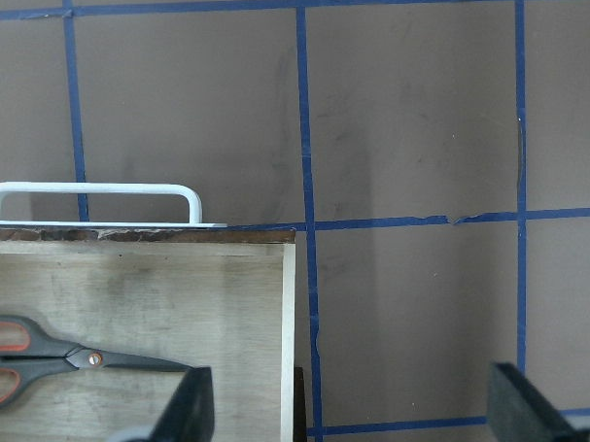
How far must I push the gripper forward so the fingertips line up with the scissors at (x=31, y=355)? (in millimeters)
197mm.

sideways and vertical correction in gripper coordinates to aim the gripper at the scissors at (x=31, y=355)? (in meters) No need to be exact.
0.24m to the left and 0.08m down.

